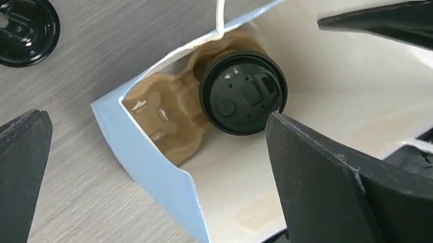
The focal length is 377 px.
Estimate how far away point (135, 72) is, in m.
0.47
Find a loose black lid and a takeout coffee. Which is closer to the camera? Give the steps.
Loose black lid: at (17, 27), depth ~ 42.7 cm
Takeout coffee: at (244, 91), depth ~ 38.6 cm
Depths: 38.6 < 42.7
Answer: takeout coffee
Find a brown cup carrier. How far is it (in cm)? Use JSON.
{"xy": [163, 118], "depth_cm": 46.5}
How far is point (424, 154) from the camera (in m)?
0.56
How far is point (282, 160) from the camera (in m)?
0.13
